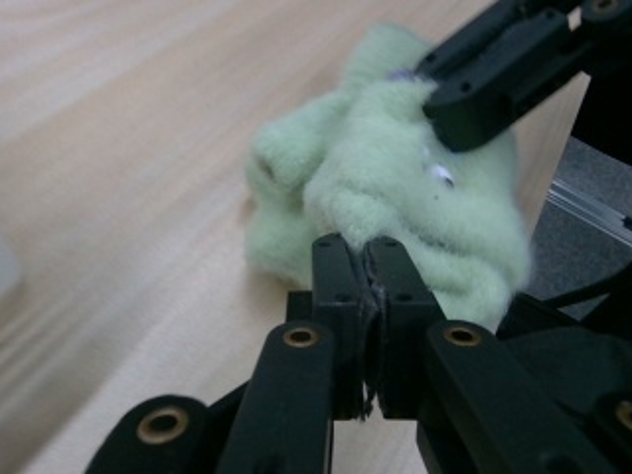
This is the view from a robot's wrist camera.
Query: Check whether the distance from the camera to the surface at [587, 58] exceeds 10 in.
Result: nope
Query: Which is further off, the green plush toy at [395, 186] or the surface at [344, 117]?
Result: surface at [344, 117]
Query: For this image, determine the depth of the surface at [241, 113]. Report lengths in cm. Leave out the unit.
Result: 19.2
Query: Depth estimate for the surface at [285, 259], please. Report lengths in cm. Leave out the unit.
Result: 12.9
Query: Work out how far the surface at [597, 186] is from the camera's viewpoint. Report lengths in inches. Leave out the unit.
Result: 44.9
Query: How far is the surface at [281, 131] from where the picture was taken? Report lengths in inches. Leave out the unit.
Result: 5.4
